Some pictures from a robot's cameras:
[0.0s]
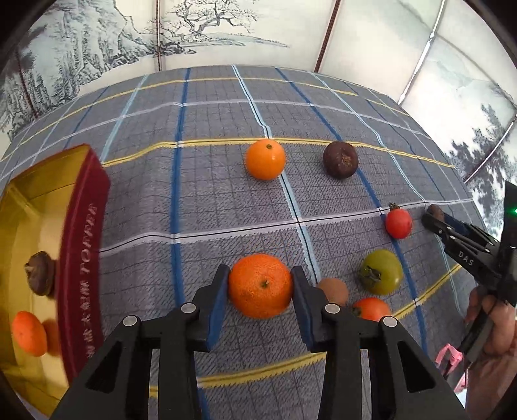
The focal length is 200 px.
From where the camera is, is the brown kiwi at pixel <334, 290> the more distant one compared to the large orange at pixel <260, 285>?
Yep.
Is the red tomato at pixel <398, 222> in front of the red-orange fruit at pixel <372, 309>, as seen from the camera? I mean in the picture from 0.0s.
Nope.
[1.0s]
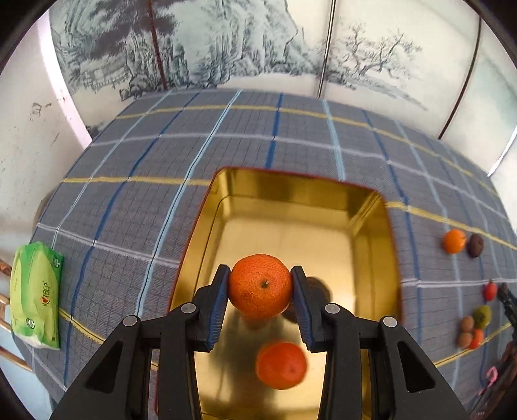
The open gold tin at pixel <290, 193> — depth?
21.1 cm.
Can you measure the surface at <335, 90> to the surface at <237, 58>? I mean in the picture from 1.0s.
30.7 cm.
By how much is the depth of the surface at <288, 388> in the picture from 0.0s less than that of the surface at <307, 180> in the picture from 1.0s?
9.1 cm.
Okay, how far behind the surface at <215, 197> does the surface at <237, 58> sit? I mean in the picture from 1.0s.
22.9 cm.
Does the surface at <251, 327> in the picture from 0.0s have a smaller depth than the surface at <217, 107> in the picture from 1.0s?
Yep.
